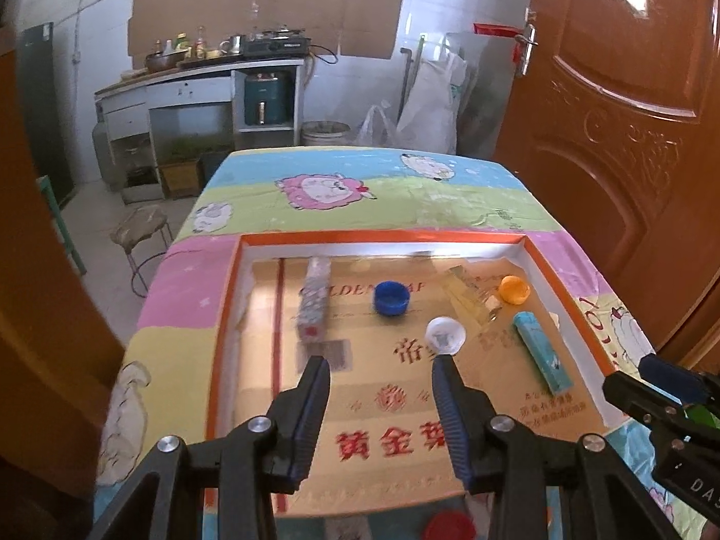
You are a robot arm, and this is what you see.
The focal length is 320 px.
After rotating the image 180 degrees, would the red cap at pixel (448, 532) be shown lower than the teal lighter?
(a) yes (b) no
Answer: b
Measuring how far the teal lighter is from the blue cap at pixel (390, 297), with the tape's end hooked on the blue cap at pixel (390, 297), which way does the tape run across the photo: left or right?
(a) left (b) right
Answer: b
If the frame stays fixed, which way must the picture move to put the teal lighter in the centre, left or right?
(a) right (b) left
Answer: b
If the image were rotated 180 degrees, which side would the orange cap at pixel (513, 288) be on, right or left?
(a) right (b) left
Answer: b
